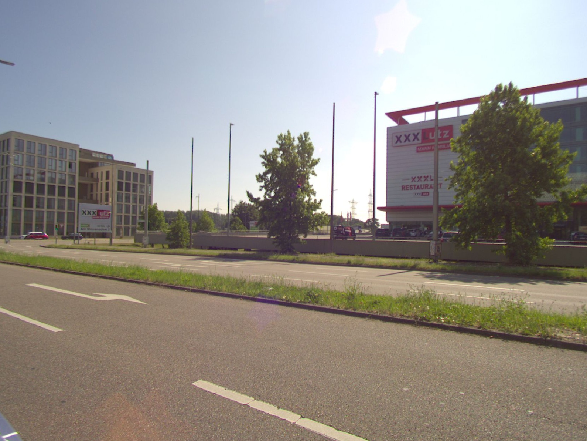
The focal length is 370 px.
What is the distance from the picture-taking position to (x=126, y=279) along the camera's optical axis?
10.5 m

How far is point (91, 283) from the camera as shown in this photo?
10.2m

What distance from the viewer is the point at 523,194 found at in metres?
20.7

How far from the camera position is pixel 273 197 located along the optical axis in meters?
31.3

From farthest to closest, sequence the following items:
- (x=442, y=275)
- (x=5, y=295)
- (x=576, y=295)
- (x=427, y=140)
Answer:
(x=427, y=140) > (x=442, y=275) > (x=576, y=295) > (x=5, y=295)

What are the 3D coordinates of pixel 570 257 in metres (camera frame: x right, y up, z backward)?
(18.00, -2.35, -25.13)

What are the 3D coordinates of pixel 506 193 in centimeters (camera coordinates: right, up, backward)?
(1184, 147, -2127)

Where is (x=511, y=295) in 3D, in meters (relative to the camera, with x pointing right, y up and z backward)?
(5.83, -1.95, -10.28)

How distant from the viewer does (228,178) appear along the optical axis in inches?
1673

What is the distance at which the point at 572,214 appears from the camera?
21.1 metres

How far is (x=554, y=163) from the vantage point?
20.1 m

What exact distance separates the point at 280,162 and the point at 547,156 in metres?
16.8

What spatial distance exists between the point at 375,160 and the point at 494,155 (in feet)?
35.9

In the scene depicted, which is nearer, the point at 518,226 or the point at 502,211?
the point at 502,211

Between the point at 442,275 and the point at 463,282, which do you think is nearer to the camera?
the point at 463,282

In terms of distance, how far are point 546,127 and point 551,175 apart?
11.6ft

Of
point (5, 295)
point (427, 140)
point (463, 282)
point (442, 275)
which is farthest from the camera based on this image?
point (427, 140)

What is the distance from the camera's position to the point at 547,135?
20.5 m

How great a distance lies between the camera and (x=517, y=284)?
529 inches

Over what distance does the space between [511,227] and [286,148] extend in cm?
1749

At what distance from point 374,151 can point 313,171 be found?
19.4ft

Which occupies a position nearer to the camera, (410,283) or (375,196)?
(410,283)

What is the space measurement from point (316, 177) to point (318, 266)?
1271cm
